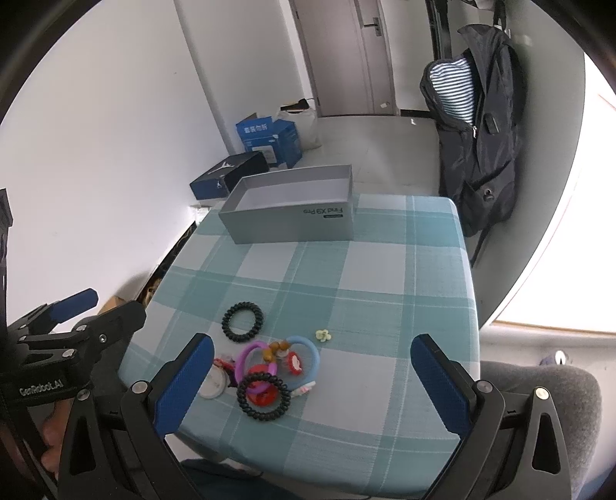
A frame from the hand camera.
Looking through the camera, the spot at (x=370, y=330) is about 23 cm away.
Looking at the spot at (x=322, y=163) and the spot at (x=399, y=261), what sits nearer the lens is the spot at (x=399, y=261).
In this image, the depth of the spot at (x=463, y=278) is roughly 23 cm.
